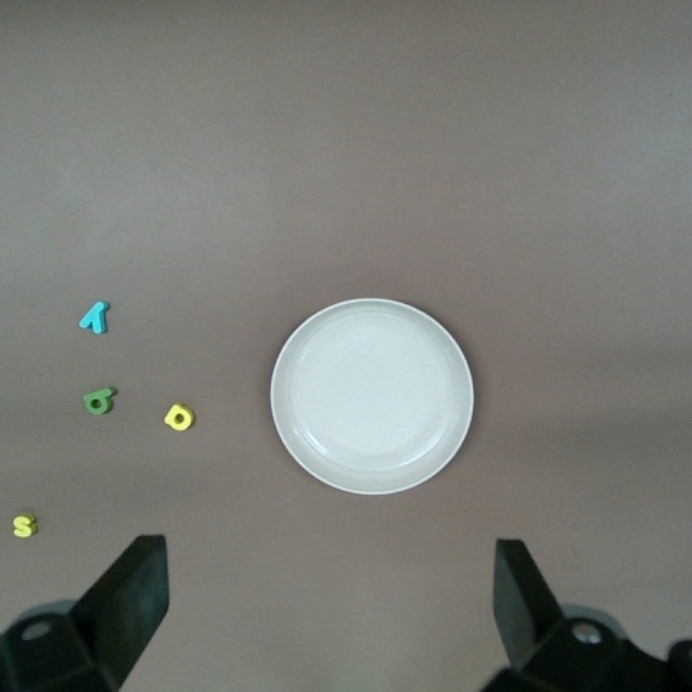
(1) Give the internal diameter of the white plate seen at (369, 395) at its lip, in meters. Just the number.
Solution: 0.19
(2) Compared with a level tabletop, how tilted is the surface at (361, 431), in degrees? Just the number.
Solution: 2
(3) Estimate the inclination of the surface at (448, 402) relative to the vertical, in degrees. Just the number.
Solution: 70
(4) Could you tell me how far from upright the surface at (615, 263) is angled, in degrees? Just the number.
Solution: 90
